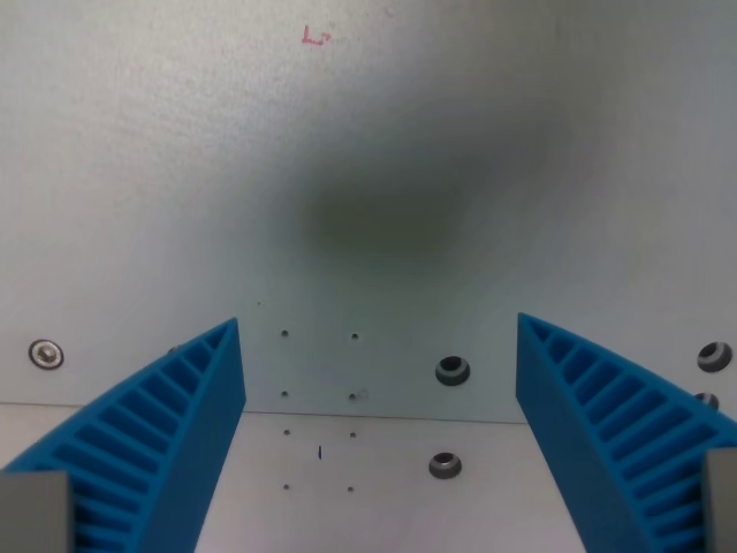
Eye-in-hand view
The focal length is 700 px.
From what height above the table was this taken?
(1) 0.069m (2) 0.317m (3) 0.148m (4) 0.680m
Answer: 2
